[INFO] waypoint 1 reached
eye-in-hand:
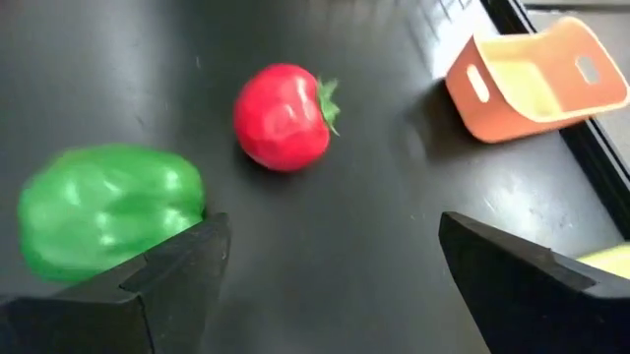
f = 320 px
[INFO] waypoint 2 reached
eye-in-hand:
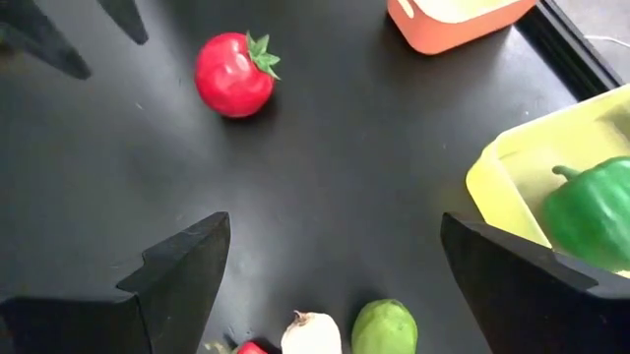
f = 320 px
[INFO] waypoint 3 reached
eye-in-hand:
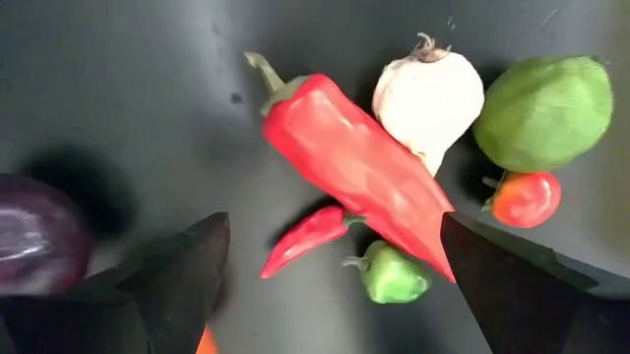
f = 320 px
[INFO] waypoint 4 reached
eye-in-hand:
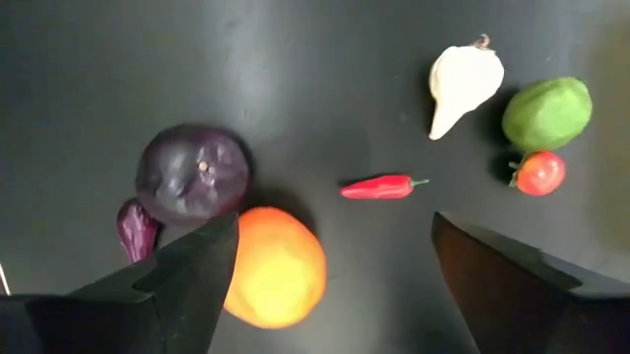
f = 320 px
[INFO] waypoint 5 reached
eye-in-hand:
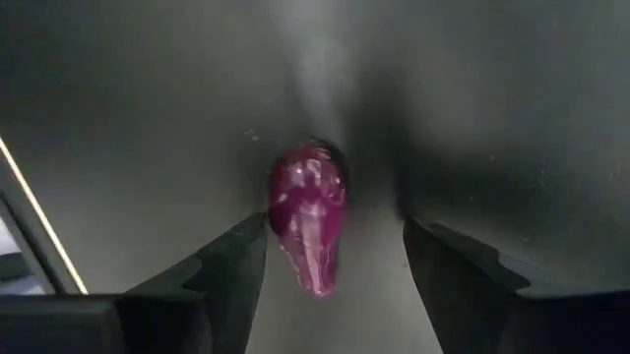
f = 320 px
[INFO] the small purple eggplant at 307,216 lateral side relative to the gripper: left
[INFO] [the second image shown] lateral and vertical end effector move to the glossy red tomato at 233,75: left by 7.4 centimeters, up by 4.1 centimeters
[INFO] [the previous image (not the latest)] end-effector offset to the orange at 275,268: left by 3.3 centimeters, down by 5.8 centimeters, forward by 5.6 centimeters
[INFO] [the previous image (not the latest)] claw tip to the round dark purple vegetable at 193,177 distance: 11.4 centimeters
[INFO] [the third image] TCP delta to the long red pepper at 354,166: right by 0.6 centimeters, up by 1.2 centimeters, forward by 3.0 centimeters
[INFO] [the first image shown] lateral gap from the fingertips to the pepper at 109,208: left by 10.3 centimeters
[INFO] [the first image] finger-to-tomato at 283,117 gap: 10.0 centimeters
